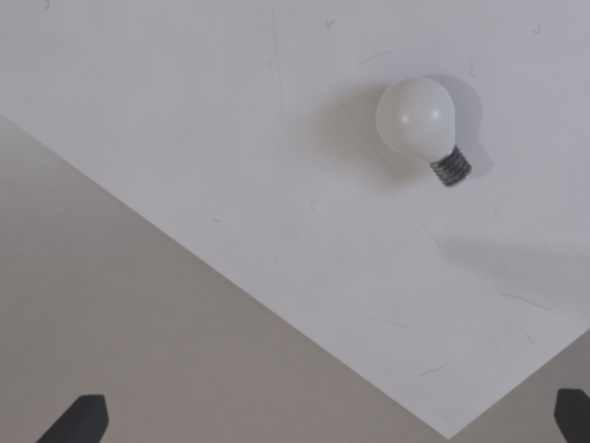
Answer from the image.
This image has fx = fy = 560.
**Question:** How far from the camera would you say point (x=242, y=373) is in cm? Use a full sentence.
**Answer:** From the lens, point (x=242, y=373) is about 29.4 cm away.

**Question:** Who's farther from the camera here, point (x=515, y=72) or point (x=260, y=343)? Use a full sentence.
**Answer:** Between point (x=515, y=72) and point (x=260, y=343), the greater distance from the camera belongs to point (x=260, y=343).

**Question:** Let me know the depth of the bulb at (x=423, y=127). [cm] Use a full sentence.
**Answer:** Relative to the camera, the bulb at (x=423, y=127) sits at a depth of 20.4 cm.

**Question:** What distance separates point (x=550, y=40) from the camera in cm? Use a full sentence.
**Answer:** Point (x=550, y=40) appears at a camera distance of 21.9 cm.

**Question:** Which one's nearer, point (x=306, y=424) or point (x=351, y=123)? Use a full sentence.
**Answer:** From the camera's viewpoint, the closer of point (x=306, y=424) and point (x=351, y=123) is point (x=351, y=123).

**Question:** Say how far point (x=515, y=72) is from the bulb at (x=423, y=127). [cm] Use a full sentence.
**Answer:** distance from point (x=515, y=72) to the bulb at (x=423, y=127) is roughly 5.5 cm

